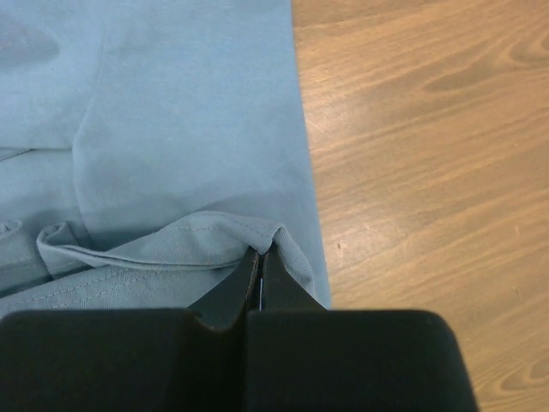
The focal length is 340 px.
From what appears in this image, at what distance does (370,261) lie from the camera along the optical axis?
8.01 inches

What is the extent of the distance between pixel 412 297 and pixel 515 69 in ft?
0.499

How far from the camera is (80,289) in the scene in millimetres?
158

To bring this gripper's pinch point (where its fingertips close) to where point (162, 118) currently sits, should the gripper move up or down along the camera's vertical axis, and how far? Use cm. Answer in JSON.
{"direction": "up", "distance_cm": 6.5}

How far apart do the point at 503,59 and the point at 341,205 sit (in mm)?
131

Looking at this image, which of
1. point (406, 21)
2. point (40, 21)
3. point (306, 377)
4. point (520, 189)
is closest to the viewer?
point (306, 377)

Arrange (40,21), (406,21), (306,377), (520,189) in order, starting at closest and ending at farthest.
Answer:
(306,377), (40,21), (406,21), (520,189)

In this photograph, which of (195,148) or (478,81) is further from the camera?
(478,81)

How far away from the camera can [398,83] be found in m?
0.191

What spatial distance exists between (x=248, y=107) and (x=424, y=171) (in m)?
0.110

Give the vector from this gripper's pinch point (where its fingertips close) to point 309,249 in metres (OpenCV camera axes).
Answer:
(0.025, 0.004, 0.044)

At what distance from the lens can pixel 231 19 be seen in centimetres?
17.1

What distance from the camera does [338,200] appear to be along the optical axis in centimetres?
19.5

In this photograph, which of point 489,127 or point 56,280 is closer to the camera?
point 56,280

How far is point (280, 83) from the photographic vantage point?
181 millimetres

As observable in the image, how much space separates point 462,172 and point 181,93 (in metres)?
0.170

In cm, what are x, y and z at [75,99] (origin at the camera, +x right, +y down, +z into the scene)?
(-9.8, -5.3, 16.3)

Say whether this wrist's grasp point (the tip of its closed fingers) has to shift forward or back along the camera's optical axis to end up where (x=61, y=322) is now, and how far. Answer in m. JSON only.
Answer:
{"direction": "back", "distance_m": 0.115}

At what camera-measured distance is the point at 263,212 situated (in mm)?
185

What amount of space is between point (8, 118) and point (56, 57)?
3.7 centimetres

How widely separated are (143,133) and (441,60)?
0.171 meters

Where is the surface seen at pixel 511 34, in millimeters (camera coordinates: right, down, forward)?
(139, -103, 197)

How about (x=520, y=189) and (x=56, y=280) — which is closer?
(x=56, y=280)

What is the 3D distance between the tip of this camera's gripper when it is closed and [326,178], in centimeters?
6.6

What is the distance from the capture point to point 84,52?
16.2 cm

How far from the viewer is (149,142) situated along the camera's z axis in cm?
17.2

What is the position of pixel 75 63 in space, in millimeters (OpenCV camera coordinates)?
(-98, -70, 162)
